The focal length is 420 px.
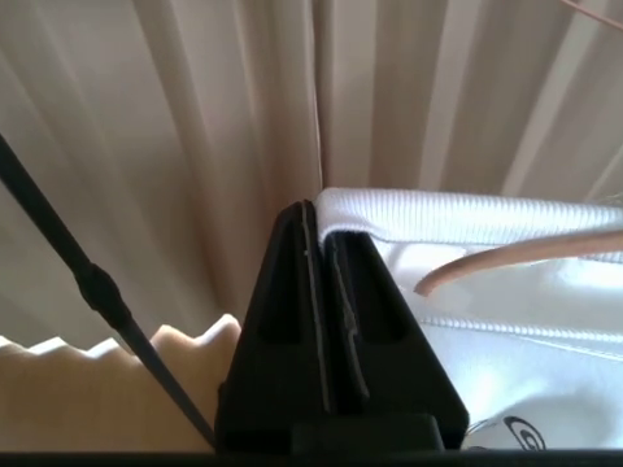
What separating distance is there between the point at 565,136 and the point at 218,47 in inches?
26.11

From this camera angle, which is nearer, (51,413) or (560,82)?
(560,82)

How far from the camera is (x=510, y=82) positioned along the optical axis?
0.734m

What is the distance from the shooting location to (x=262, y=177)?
0.834 meters

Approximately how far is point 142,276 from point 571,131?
0.958m

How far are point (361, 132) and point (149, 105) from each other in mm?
375

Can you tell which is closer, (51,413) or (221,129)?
(221,129)

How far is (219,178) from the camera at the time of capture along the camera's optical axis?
2.643 feet

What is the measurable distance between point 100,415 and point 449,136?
1134mm

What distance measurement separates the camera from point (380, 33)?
64.9cm

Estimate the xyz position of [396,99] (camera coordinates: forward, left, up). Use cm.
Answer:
(74.1, -14.6, 23.4)

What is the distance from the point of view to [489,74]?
720mm

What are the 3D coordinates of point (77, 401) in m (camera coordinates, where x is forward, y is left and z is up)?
(1.139, 0.663, -0.476)

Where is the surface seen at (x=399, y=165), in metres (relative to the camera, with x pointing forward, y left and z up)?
(0.854, -0.172, 0.137)

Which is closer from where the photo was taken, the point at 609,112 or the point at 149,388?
the point at 609,112

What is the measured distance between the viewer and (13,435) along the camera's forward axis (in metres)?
1.084

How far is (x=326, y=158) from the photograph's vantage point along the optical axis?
82.6 centimetres

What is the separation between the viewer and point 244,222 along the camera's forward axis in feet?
2.997

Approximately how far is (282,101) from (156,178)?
0.280 metres

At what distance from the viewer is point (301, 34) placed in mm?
621

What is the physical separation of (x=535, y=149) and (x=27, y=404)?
56.21 inches
